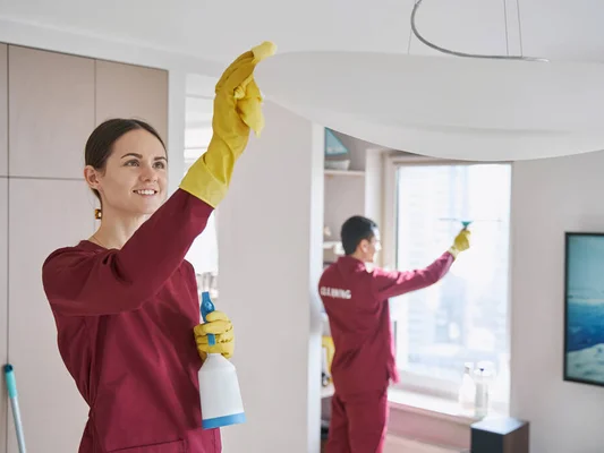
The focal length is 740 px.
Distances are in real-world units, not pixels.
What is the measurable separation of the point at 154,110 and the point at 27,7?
0.84m

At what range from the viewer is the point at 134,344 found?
1.54m

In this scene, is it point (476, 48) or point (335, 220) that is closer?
point (476, 48)

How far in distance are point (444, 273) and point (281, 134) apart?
1147 millimetres

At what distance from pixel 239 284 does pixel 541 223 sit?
5.34 feet

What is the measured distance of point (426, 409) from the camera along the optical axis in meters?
4.17

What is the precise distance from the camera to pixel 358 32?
2716 millimetres

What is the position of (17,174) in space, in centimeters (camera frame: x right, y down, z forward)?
(-109, -20, 283)

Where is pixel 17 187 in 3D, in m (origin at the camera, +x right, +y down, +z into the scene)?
(-1.09, -0.15, 2.83)

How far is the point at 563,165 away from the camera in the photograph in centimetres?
366

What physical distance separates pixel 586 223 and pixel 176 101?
2062 millimetres

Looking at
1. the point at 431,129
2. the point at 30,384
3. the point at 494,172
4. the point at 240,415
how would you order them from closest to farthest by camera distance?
the point at 431,129
the point at 240,415
the point at 30,384
the point at 494,172

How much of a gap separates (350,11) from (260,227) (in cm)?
174

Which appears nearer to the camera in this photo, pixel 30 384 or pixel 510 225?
pixel 30 384

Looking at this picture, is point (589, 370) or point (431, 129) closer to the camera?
point (431, 129)

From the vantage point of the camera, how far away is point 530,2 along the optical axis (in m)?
2.22

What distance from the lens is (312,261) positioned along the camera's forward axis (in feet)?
12.4

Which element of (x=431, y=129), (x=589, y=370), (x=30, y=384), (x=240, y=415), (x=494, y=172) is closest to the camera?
(x=431, y=129)

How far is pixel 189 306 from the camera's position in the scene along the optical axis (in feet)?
5.47

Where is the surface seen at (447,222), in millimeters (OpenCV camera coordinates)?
(880, -24, 4451)

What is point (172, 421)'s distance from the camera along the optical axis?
157 centimetres

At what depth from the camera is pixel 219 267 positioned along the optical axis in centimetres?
412

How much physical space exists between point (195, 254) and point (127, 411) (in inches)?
128
